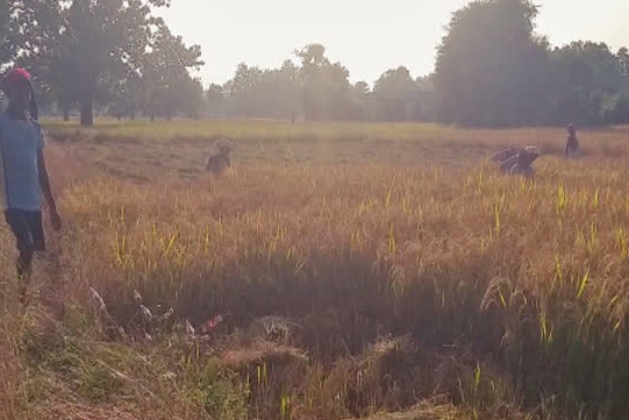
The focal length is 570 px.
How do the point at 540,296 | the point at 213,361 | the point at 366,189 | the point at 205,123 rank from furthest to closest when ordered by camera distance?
the point at 205,123 > the point at 366,189 > the point at 540,296 > the point at 213,361

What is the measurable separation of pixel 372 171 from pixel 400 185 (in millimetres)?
2950

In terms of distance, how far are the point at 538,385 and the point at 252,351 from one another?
1.61 m

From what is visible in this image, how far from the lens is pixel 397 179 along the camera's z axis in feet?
33.5

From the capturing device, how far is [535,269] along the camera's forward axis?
13.5ft

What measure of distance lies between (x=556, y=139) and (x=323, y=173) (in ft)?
58.6

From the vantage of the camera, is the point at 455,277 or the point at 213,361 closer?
the point at 213,361

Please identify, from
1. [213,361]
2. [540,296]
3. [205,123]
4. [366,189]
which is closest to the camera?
[213,361]

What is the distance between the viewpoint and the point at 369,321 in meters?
3.99

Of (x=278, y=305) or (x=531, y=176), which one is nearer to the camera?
(x=278, y=305)

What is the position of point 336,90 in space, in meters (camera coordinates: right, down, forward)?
(2.67, -14.43, 68.84)

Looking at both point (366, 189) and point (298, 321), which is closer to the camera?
point (298, 321)

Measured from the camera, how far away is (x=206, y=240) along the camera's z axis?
5.29 metres

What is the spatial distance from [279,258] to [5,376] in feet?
8.37

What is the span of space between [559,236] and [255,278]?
2755 millimetres

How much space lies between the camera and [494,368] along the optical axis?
3221 mm

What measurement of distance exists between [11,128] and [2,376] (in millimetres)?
2532

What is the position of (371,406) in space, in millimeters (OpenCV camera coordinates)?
(279, 963, 2760)

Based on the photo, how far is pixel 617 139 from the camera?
24.8 metres

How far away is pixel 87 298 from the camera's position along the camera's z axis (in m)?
4.05

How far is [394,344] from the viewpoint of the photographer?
11.3 feet

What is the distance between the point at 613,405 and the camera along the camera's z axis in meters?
2.90

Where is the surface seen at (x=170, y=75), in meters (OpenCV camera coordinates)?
(-10.34, -9.66, 40.91)
